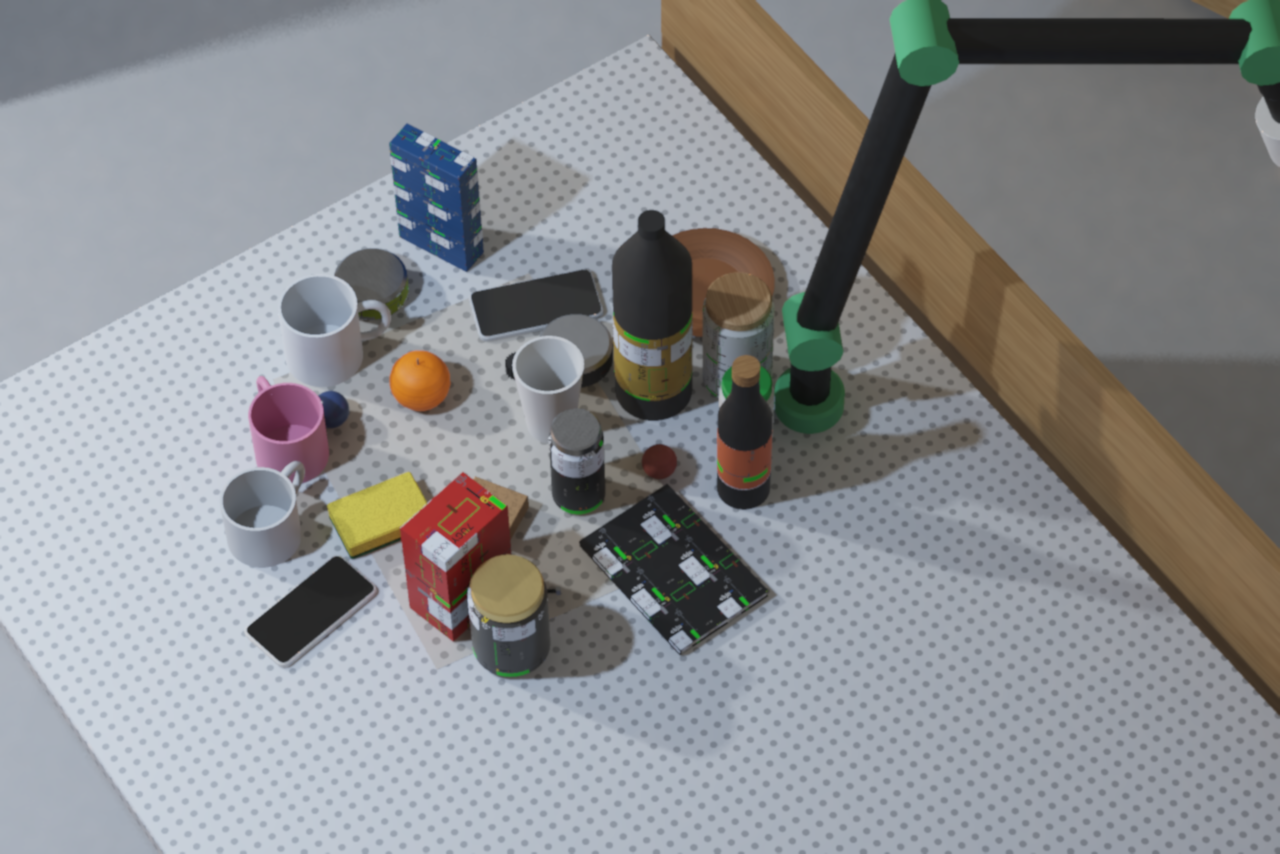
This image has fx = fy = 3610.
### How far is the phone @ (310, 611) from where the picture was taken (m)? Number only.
3.93

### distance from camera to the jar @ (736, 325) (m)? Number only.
3.97

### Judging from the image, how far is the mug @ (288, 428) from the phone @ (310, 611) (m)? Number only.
0.25

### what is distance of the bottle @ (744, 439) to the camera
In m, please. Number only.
3.90

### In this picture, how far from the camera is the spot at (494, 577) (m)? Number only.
3.82

